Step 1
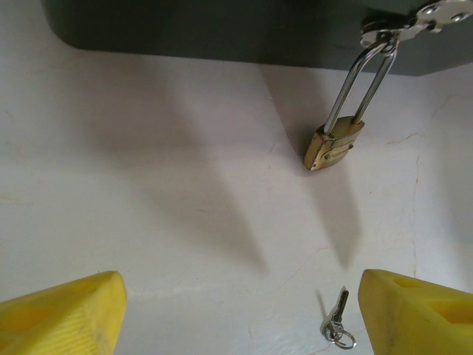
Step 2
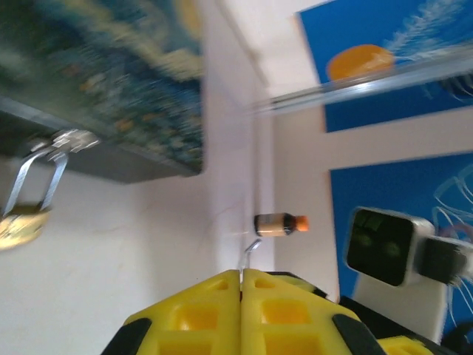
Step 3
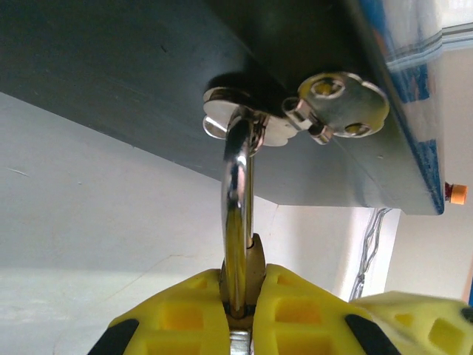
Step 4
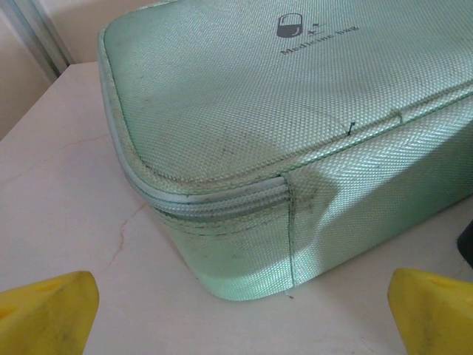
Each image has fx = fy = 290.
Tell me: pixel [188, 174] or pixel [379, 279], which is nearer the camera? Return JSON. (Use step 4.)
{"value": "pixel [188, 174]"}

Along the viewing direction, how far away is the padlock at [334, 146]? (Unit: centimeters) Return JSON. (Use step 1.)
{"value_cm": 15.2}

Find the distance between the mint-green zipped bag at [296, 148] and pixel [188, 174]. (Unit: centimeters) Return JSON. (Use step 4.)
{"value_cm": 3.9}

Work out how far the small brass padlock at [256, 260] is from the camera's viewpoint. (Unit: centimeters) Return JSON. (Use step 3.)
{"value_cm": 8.6}

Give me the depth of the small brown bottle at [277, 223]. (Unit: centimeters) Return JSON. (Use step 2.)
{"value_cm": 54.9}

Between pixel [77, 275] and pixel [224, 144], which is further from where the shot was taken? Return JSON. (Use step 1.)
{"value": "pixel [224, 144]"}

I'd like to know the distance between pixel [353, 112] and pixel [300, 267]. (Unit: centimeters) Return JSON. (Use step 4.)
{"value_cm": 7.4}

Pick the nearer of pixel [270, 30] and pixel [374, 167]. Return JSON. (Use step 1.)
{"value": "pixel [270, 30]"}

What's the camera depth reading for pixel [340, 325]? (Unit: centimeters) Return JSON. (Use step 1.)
{"value_cm": 19.2}

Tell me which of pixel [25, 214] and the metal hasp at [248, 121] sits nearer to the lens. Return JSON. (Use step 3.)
{"value": "metal hasp at [248, 121]"}

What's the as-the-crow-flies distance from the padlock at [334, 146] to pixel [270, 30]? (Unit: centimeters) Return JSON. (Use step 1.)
{"value_cm": 7.0}

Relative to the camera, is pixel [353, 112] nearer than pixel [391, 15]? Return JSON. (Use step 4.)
{"value": true}

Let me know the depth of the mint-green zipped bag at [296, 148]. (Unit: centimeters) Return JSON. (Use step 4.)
{"value_cm": 10.3}

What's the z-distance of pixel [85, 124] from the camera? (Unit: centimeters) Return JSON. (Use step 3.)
{"value_cm": 11.0}

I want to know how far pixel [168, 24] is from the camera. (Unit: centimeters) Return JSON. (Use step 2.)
{"value_cm": 23.7}

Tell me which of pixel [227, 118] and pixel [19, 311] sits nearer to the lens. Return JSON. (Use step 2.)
{"value": "pixel [19, 311]"}

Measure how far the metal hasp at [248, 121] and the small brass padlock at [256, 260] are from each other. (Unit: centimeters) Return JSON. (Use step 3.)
{"value_cm": 4.3}

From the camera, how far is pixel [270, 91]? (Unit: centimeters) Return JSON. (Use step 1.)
{"value_cm": 15.7}

